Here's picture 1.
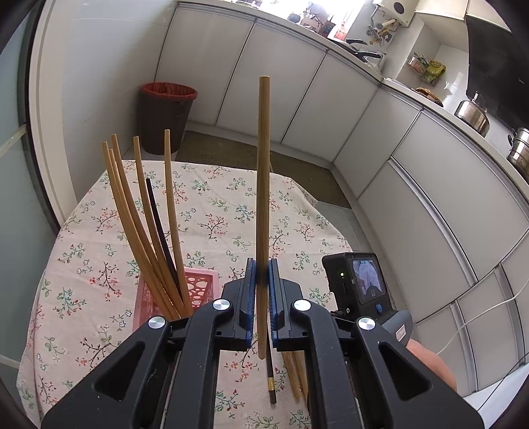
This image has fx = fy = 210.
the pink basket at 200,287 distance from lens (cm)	20.4
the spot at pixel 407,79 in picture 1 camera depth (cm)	104.5
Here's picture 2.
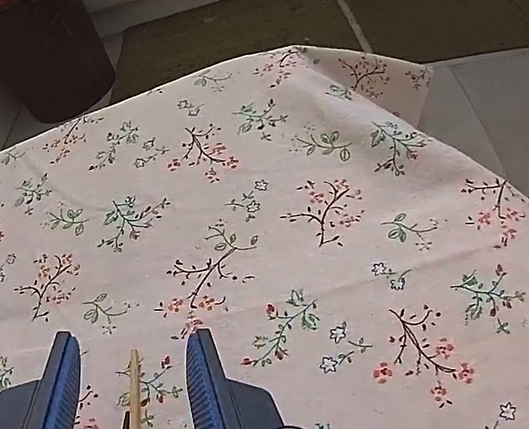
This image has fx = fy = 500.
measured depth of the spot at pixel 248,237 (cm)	32.4
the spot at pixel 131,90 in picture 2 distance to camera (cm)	94.6
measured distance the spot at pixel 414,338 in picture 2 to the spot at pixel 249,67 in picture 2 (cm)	26.6
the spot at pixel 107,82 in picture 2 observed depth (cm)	97.2
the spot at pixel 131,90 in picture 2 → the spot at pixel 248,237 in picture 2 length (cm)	71.9
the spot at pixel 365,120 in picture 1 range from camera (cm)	105.7
